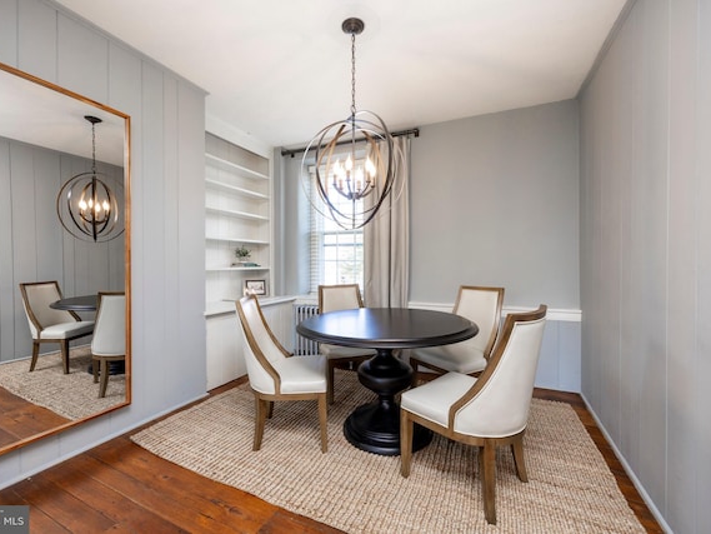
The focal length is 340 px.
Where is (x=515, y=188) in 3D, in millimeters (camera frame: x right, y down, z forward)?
(1530, -757, 3316)

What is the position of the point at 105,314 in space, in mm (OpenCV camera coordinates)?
(-1649, 313, 2157)

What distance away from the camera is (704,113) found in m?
1.26

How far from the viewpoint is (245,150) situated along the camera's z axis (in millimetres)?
4023

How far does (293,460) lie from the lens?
1968 millimetres

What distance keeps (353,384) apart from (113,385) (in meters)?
1.92

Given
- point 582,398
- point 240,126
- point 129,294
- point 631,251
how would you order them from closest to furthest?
point 631,251 → point 129,294 → point 582,398 → point 240,126

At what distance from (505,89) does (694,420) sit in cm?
264

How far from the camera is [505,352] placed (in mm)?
1483

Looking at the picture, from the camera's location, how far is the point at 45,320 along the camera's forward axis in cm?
185

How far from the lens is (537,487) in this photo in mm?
1777

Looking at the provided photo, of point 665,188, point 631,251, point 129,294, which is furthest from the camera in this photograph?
point 129,294

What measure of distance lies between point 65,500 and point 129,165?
195cm

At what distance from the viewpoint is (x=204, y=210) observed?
2.89 m

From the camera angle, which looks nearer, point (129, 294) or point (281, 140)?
point (129, 294)

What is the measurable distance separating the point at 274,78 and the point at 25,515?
9.93 ft

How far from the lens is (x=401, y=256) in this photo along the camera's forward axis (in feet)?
11.9

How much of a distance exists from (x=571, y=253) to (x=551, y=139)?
3.48 ft

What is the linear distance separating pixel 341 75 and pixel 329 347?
7.13 feet

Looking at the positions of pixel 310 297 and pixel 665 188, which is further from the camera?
pixel 310 297

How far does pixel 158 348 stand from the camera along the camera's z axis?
8.10 feet

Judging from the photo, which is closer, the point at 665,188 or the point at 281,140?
the point at 665,188

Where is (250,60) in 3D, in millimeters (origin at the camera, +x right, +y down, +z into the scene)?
(-769, -1501, 2430)
